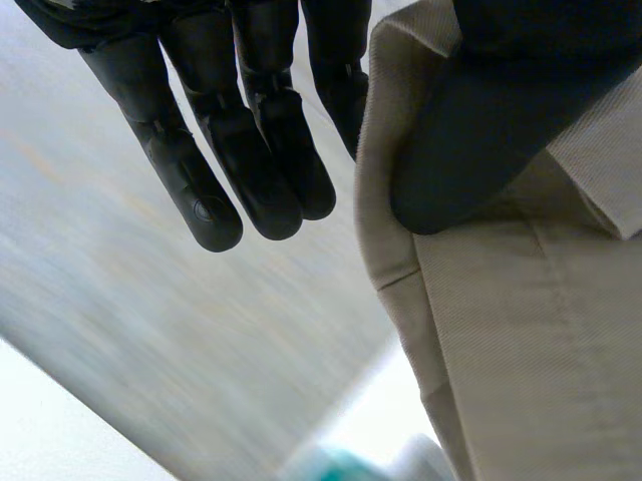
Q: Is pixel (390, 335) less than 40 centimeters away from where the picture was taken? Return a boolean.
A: false
